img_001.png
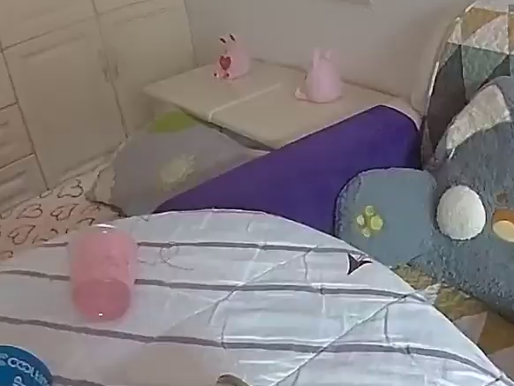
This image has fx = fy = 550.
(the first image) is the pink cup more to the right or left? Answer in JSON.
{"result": "left"}

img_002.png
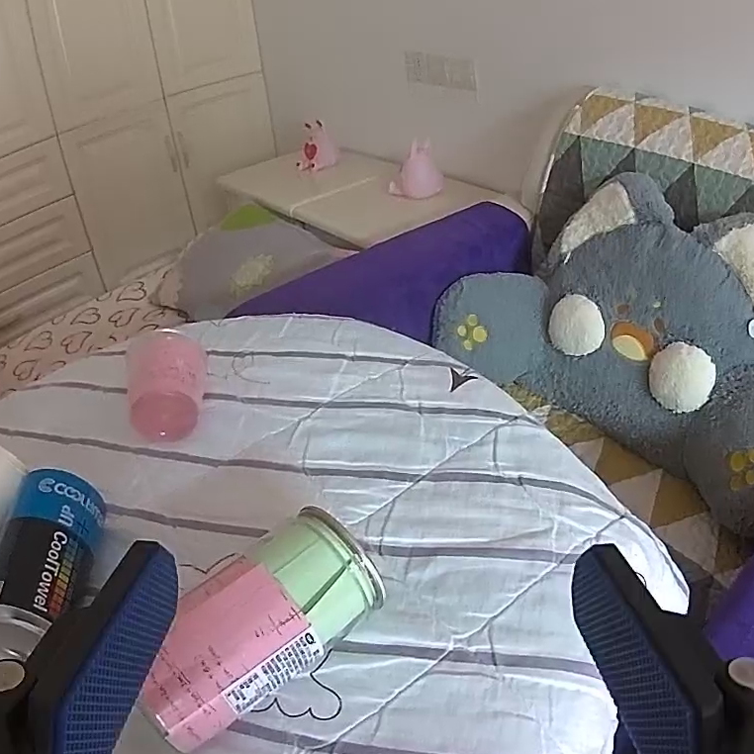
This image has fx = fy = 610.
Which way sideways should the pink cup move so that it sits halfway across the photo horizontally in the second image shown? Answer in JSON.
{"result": "right"}

